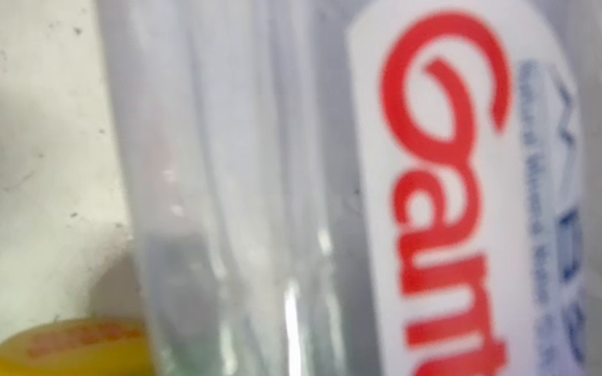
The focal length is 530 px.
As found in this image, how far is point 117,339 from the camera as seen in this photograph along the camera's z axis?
0.110 m

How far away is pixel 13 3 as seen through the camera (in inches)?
4.33

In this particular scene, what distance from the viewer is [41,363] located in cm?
10.4

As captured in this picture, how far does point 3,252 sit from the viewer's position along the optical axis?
0.409 feet

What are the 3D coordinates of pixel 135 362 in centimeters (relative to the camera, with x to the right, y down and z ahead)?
(-2.8, 2.9, 10.6)

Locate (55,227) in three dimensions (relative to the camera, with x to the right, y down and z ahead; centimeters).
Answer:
(-4.9, 0.6, 12.0)

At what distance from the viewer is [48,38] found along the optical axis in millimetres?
110

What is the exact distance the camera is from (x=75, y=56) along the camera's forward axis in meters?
0.109

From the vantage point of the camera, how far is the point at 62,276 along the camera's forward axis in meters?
0.123

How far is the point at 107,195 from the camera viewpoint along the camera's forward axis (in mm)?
115
